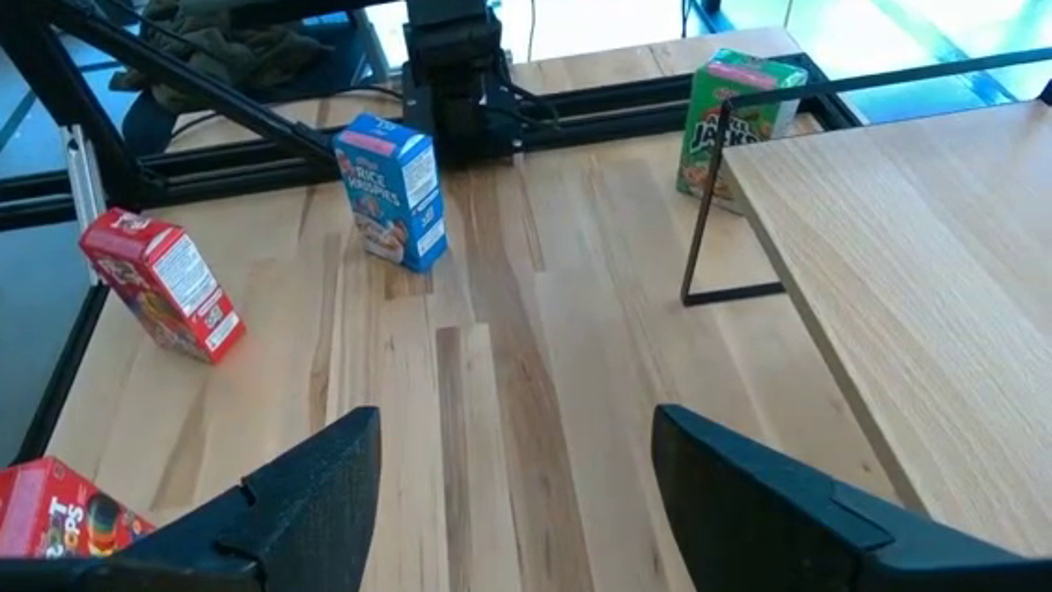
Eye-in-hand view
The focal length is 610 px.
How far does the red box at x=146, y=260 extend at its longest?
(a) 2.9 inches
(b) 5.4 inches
b
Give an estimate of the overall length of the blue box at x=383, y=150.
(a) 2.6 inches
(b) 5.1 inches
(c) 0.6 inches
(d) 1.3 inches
b
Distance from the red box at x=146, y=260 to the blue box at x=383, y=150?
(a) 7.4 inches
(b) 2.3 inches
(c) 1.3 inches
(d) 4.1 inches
a
